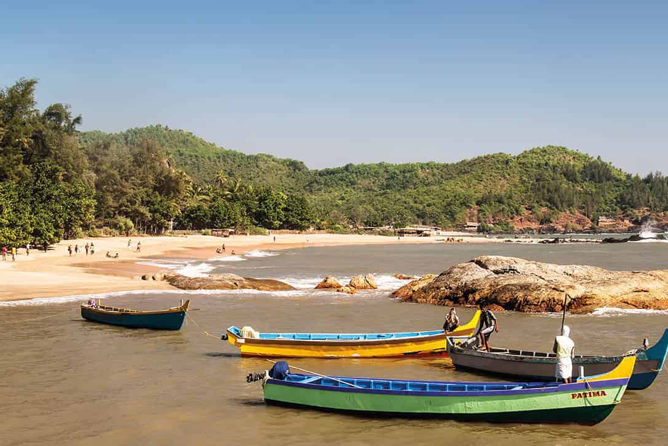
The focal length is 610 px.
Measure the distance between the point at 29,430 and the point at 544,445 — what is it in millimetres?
10914

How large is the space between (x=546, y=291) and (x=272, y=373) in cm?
1656

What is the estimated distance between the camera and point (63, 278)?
37994 millimetres

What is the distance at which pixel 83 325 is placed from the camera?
2486 cm

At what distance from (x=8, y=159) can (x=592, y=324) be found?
7162 cm

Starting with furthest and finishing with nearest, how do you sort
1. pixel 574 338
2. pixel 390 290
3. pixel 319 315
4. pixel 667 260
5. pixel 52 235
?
pixel 667 260 → pixel 52 235 → pixel 390 290 → pixel 319 315 → pixel 574 338

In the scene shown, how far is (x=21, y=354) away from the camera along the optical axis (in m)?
19.7

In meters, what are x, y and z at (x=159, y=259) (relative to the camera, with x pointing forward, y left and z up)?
(62.46, 18.05, -3.80)

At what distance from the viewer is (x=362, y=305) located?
3059cm

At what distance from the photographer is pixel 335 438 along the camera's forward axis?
42.1ft

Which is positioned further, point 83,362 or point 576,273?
point 576,273

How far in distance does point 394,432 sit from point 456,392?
1.61 m

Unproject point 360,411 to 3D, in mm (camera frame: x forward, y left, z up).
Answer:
(13880, -609, -4313)

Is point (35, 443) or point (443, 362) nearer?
point (35, 443)

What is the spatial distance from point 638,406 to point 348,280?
29695 millimetres

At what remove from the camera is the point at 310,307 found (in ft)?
98.3

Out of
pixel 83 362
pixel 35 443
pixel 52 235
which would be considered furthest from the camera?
pixel 52 235

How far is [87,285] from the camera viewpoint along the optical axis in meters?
36.1

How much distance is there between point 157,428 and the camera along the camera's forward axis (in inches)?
524

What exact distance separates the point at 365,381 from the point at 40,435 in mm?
7122

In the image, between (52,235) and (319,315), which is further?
(52,235)

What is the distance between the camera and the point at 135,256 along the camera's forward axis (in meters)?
62.2

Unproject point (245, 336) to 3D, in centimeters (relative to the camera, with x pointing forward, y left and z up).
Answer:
(1941, 285, -364)
